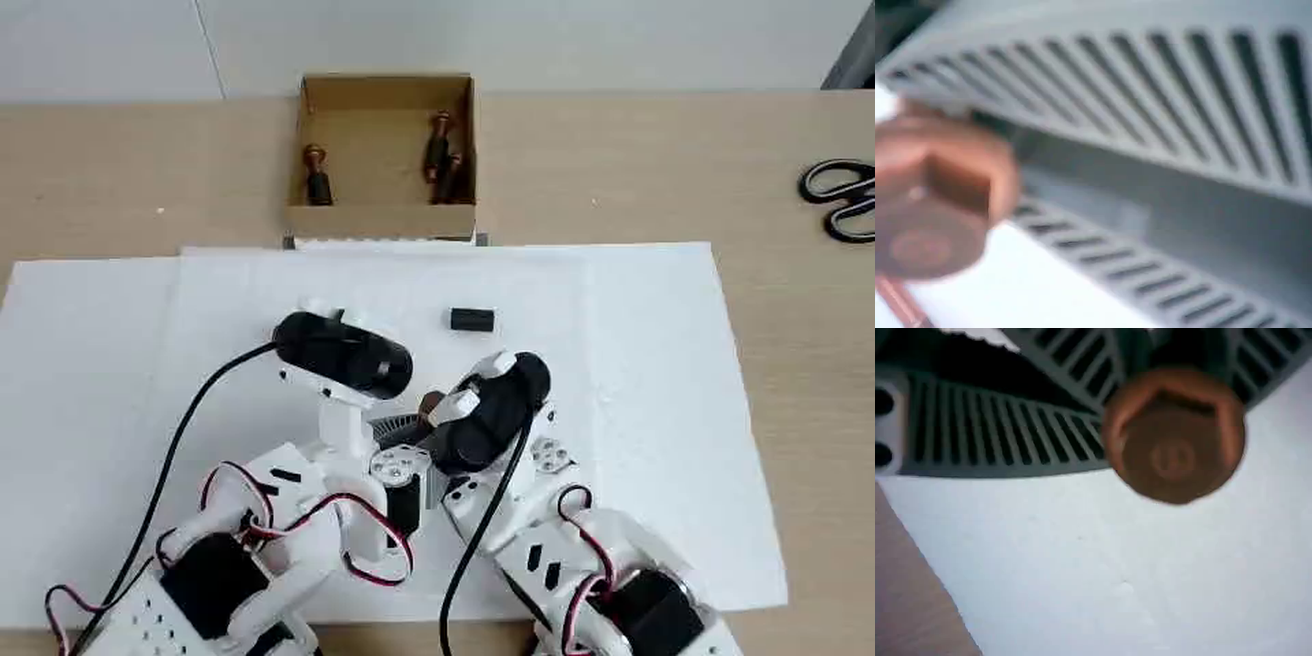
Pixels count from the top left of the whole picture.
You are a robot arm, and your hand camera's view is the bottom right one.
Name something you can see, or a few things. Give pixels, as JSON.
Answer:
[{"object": "copper bolt", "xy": [1175, 444]}]

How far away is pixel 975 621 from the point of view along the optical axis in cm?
21.9

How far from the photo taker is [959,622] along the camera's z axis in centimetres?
21.8
